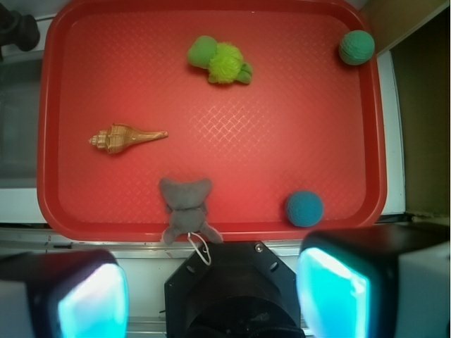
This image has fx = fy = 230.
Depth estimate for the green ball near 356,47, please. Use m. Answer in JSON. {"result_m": 0.233}
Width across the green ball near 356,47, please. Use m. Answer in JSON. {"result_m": 0.038}
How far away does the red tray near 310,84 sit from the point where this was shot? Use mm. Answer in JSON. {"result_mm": 265}
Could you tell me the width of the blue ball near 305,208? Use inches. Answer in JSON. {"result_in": 1.5}
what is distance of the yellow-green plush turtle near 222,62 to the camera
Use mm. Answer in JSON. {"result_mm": 243}
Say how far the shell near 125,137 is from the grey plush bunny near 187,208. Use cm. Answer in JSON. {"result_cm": 10.1}
